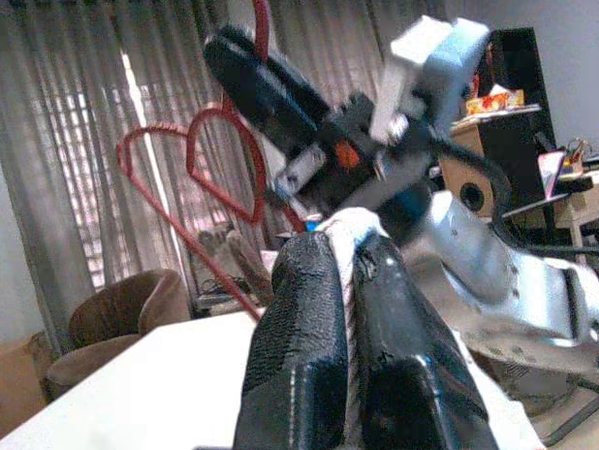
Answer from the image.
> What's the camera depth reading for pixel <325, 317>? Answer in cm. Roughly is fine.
around 6 cm
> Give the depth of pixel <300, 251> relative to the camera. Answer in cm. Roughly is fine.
around 8 cm
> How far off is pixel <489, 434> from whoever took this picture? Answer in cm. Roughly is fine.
around 6 cm
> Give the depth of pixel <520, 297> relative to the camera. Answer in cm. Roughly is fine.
around 22 cm
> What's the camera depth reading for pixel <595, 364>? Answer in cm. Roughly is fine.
around 22 cm
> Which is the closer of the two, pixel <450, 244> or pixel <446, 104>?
pixel <446, 104>
